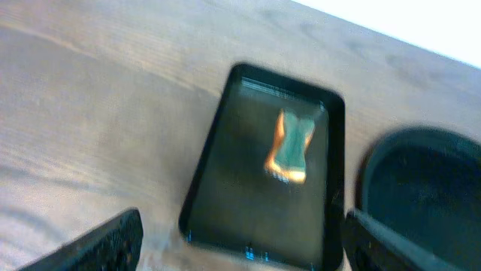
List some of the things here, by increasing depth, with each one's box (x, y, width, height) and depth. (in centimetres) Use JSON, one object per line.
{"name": "black tray", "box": [179, 64, 165, 206], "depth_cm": 30.7}
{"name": "black tray", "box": [358, 127, 123, 143], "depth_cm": 38.3}

